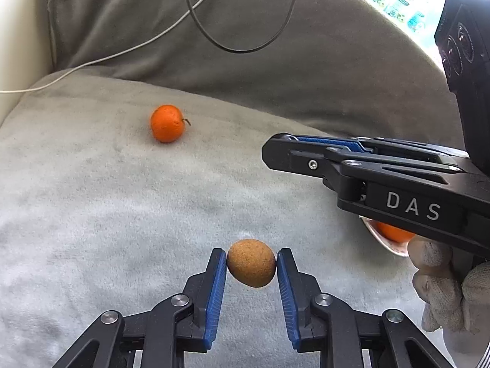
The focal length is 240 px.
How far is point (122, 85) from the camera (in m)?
0.23
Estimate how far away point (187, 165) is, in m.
0.22
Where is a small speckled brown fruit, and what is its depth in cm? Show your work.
Position in the image: (251, 263)
Opposite edges: (240, 282), (263, 242)
Size in the image = √((263 − 240)² + (282 − 242)²) = 46 px
Physical size ≈ 2.4 cm
Depth = focal length × physical size / size in the image = 240 × 2.4 / 46 = 12.5 cm
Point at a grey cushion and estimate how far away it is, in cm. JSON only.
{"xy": [64, 227], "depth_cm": 14.5}
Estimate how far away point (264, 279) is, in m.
0.12
